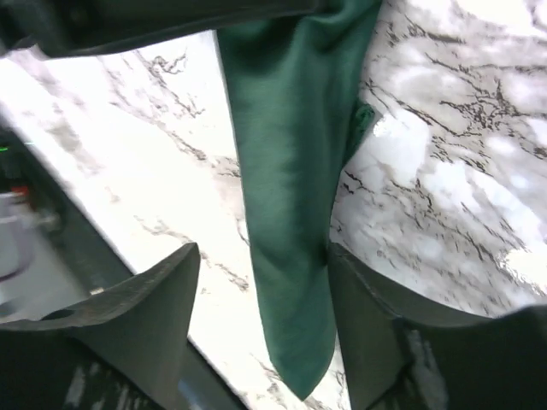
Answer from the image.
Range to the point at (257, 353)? About 259 mm
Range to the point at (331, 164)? About 153 mm
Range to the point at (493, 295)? About 151 mm
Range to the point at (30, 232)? About 409 mm
